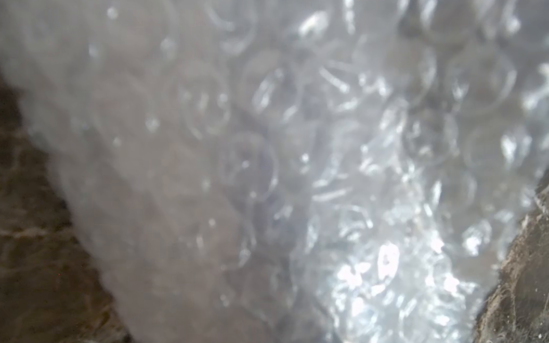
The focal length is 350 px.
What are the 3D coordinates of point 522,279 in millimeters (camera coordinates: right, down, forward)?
(168, 69, 216)

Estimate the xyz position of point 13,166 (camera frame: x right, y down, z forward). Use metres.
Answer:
(-0.058, 0.000, 0.084)

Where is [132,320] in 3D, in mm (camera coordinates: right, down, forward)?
(-39, 39, 96)

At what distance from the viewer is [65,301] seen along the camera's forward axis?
0.091m

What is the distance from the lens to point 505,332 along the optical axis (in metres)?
0.215

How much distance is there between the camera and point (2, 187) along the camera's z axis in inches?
3.30

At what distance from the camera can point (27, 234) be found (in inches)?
3.40

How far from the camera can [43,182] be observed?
8.7 centimetres

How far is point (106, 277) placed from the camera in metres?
0.094

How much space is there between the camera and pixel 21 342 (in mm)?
87

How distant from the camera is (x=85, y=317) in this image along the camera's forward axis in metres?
0.093

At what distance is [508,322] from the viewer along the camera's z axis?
0.215m
